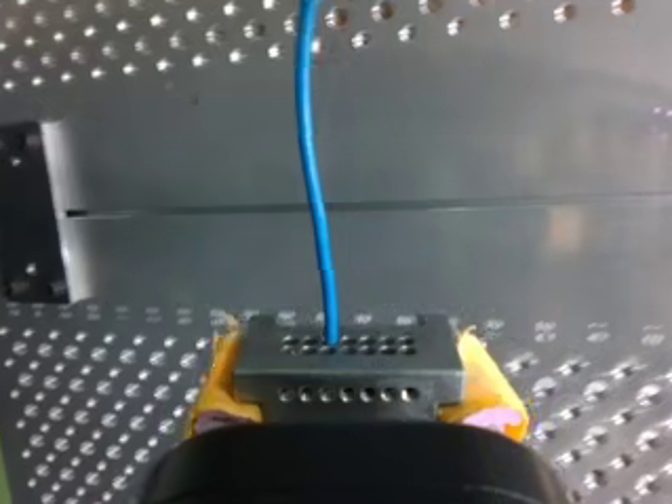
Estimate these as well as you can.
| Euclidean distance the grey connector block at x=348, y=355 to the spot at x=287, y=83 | 7.8 inches |
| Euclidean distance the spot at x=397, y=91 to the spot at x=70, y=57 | 6.8 inches |
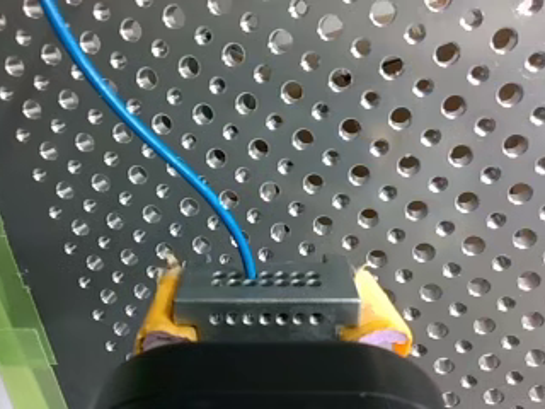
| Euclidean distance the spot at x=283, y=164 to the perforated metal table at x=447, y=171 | 2.7 inches |
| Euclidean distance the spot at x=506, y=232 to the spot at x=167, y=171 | 5.9 inches |
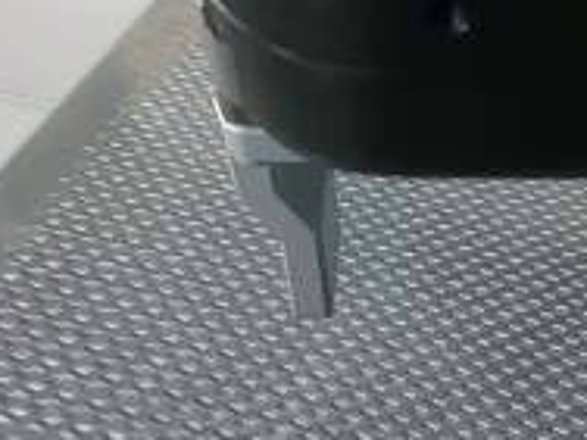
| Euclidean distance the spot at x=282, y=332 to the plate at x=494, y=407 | 5.9 inches |
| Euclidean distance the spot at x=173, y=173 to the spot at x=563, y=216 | 12.2 inches |
